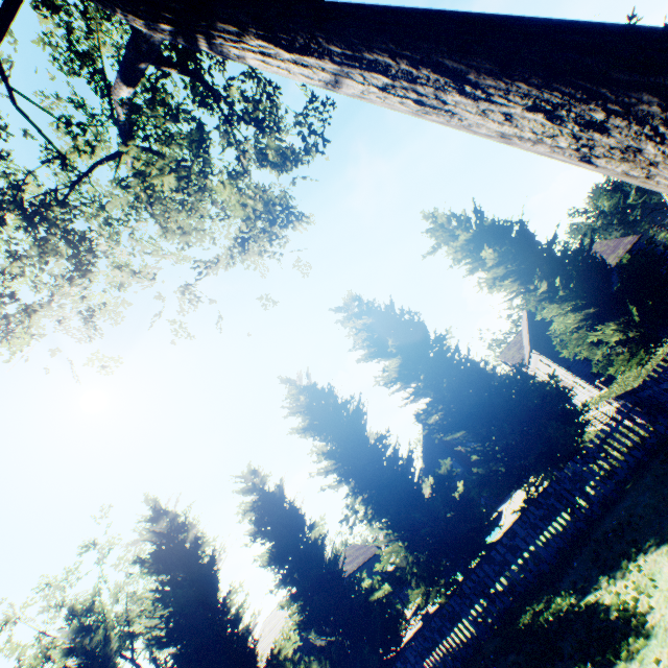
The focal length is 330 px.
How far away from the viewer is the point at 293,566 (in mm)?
13820

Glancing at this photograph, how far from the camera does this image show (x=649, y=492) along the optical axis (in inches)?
303

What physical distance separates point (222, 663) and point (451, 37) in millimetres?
19471

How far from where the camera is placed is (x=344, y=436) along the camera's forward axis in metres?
14.3

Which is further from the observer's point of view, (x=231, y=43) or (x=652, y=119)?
(x=231, y=43)

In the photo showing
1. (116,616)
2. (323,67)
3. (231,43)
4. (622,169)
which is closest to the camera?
(622,169)

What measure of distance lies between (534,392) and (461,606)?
735 centimetres

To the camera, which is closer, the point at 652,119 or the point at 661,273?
the point at 652,119

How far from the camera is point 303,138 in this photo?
25.9 ft

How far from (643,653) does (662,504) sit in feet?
11.9

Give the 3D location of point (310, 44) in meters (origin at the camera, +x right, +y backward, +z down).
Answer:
(-0.17, -2.42, -2.10)

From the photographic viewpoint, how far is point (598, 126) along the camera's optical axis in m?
1.50

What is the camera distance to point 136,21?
406 cm

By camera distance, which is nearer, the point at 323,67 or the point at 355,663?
the point at 323,67

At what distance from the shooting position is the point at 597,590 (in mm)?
6523

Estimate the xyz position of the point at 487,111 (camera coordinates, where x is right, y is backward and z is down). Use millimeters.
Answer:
(832, -1806, -1205)

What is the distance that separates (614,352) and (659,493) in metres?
7.52

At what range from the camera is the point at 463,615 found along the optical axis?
9828 millimetres

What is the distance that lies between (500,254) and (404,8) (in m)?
14.3

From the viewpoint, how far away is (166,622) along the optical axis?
14938 millimetres

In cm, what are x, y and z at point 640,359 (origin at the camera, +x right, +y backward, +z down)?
(1068, -1164, 89)

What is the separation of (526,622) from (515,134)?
10744 millimetres

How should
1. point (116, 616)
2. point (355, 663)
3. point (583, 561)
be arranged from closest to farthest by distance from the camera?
point (583, 561), point (355, 663), point (116, 616)
